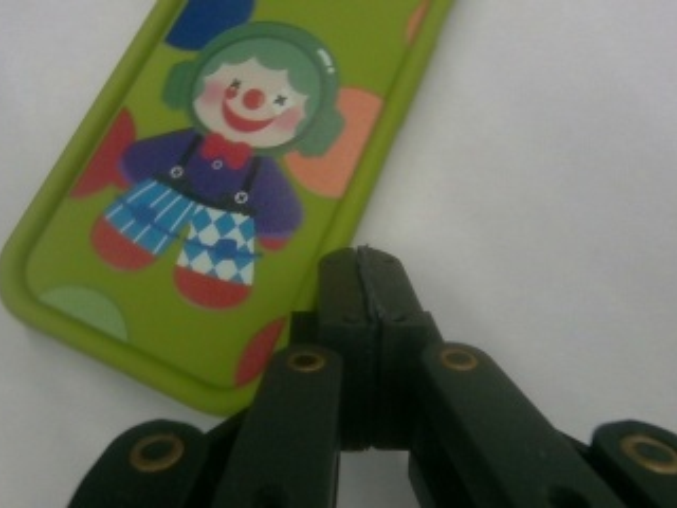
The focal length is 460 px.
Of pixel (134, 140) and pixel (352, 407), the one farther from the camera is pixel (134, 140).
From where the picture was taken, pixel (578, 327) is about eleven centimetres away.
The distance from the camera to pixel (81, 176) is ten centimetres.
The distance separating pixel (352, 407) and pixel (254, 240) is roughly four centimetres.
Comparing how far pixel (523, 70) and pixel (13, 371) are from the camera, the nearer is pixel (13, 371).
